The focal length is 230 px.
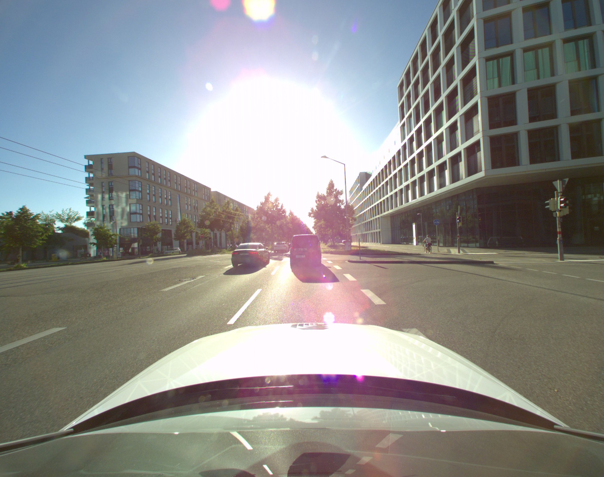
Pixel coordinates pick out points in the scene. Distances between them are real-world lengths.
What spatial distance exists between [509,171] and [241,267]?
75.1ft

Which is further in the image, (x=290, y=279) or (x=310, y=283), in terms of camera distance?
(x=290, y=279)

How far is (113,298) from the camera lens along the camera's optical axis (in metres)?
6.42

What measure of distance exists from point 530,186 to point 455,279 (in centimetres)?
2359

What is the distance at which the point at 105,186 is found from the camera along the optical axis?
55801 millimetres

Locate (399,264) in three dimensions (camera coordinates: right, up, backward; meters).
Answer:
(5.08, -1.45, -12.31)

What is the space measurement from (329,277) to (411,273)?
3.30 meters

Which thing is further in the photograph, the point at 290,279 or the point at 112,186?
the point at 112,186

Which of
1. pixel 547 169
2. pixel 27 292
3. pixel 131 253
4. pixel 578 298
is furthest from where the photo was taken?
pixel 131 253

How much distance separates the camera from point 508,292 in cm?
596

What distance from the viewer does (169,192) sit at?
225ft

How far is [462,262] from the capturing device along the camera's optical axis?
459 inches

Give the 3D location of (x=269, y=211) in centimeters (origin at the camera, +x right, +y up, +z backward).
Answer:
(-672, 460, -4084)

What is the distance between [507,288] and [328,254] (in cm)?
1657

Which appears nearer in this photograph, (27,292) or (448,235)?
(27,292)

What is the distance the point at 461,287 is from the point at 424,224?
33318 millimetres

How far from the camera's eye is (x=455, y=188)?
960 inches

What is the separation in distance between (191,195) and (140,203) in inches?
922

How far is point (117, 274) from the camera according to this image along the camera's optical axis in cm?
1137

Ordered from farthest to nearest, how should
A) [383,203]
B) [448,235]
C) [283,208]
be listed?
[383,203] > [283,208] > [448,235]

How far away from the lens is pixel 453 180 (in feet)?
81.3

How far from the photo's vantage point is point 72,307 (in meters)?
5.60

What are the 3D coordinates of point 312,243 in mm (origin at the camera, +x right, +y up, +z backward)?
(326, -314, -11855)
